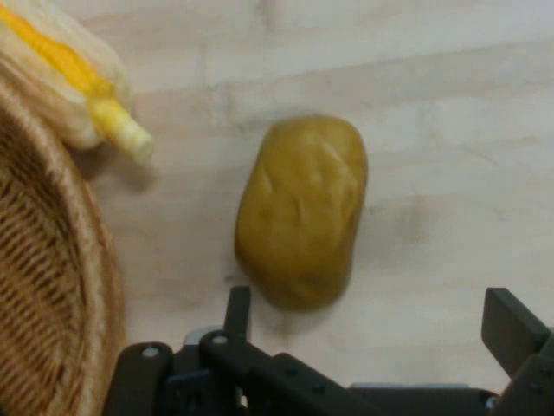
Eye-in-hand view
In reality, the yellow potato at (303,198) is 5.5 cm wide.
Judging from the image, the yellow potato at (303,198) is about 9.1 cm long.
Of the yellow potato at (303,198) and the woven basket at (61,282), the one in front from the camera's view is the yellow potato.
